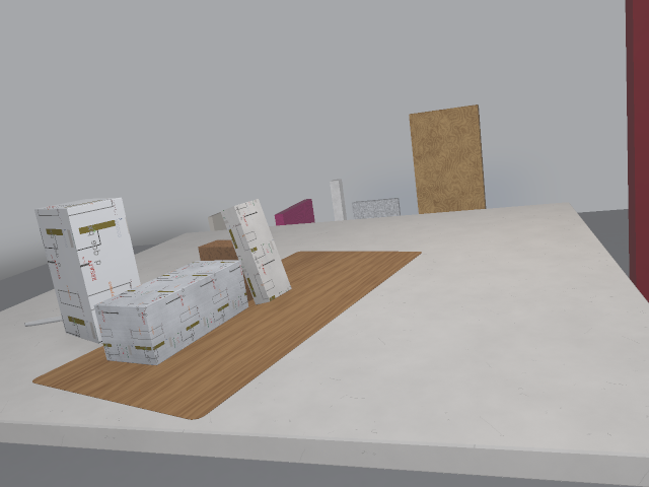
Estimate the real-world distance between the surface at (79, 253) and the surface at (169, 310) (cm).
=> 18
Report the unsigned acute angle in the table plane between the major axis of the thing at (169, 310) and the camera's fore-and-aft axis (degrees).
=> 28
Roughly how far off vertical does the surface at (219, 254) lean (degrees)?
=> 0
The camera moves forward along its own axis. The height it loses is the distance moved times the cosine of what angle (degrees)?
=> 78
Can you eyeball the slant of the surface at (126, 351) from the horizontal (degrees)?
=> 90
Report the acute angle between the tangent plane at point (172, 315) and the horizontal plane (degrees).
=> 90
